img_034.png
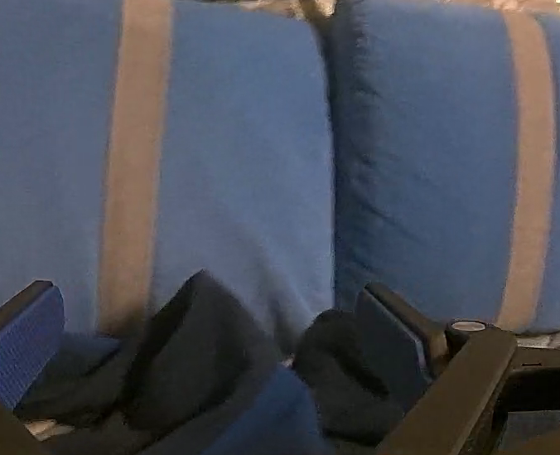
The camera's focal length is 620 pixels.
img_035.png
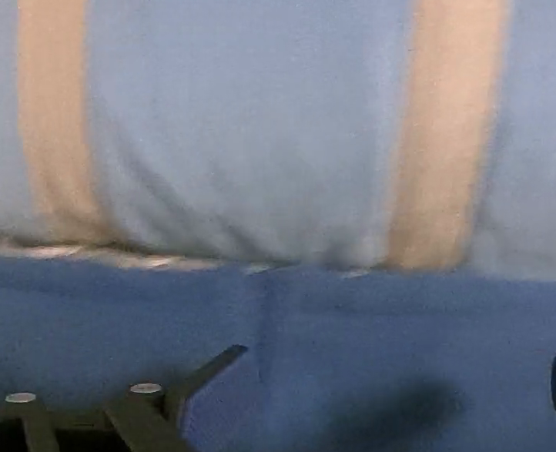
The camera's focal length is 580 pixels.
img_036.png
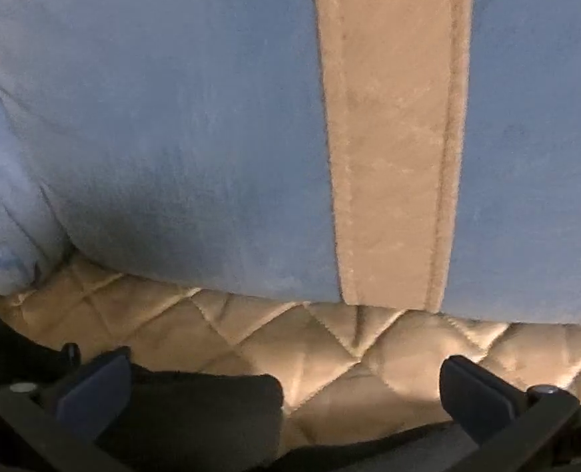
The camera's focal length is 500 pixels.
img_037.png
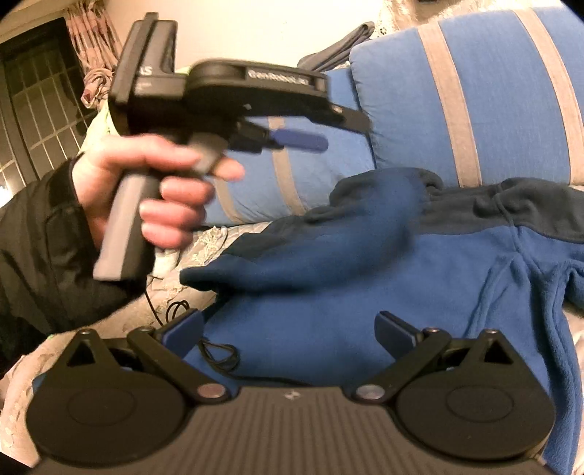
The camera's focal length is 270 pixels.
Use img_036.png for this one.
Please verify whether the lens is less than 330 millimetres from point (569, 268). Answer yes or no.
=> yes
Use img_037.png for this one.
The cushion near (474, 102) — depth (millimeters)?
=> 321 millimetres
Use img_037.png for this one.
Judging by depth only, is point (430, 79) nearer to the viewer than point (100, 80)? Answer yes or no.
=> yes
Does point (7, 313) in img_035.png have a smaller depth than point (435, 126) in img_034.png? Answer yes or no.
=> yes
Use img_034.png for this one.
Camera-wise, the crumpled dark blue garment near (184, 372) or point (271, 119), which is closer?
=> the crumpled dark blue garment near (184, 372)
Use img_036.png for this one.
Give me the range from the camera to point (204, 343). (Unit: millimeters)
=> 246 millimetres
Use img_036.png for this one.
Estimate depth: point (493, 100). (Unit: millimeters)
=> 136 millimetres
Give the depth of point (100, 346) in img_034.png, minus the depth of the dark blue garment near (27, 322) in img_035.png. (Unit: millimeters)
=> 220 millimetres
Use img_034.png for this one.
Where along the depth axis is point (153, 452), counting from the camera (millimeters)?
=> 392 millimetres
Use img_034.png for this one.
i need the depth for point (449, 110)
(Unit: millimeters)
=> 539 millimetres
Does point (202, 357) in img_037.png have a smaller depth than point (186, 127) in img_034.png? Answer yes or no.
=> yes
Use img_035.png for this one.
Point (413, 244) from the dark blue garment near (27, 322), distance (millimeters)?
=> 189 millimetres
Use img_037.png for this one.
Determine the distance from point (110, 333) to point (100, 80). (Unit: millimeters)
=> 1419 millimetres
